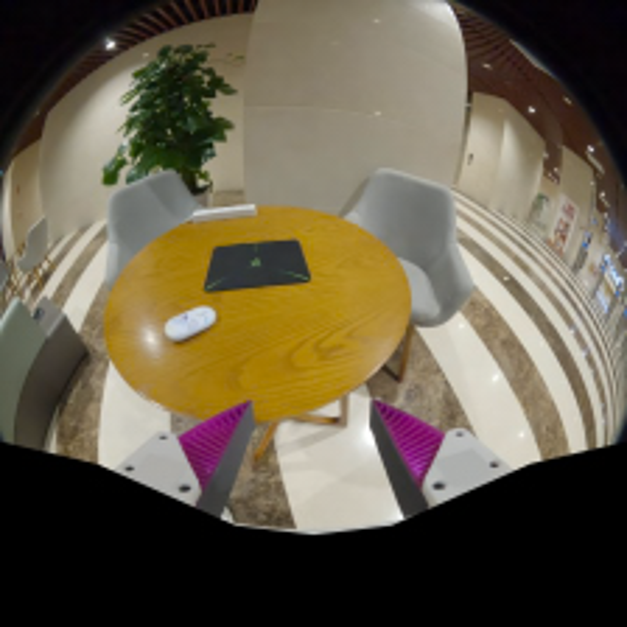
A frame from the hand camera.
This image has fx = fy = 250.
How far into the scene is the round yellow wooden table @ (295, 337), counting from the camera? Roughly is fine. ~44cm
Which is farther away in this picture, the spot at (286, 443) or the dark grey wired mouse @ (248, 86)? I can't see the dark grey wired mouse here.
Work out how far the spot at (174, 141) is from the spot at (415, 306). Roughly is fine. ~194cm
